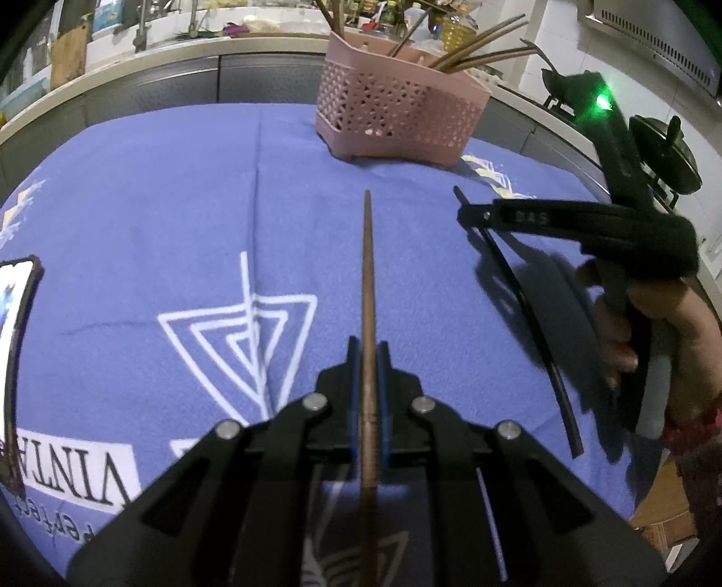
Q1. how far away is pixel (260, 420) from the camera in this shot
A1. About 10.0 cm from the camera.

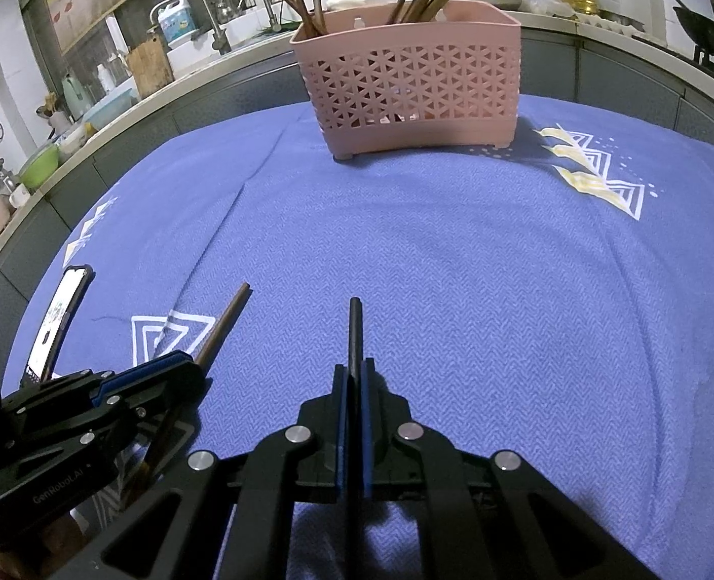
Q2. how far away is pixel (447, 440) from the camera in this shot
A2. About 7.4 cm from the camera.

